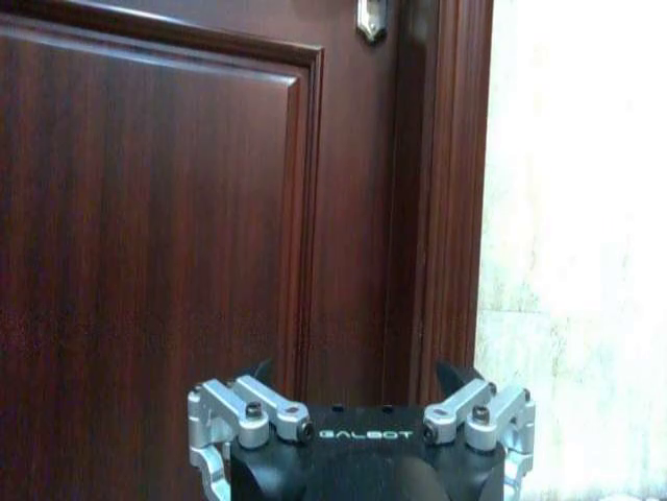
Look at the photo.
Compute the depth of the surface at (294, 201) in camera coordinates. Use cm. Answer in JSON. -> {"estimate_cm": 49.7}
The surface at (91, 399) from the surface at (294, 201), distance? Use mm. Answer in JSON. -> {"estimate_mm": 339}
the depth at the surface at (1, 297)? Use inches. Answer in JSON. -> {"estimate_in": 16.9}
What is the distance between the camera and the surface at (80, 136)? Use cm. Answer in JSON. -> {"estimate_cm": 44.0}
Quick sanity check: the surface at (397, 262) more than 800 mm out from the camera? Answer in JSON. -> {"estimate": false}
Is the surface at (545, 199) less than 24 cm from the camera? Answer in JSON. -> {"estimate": false}
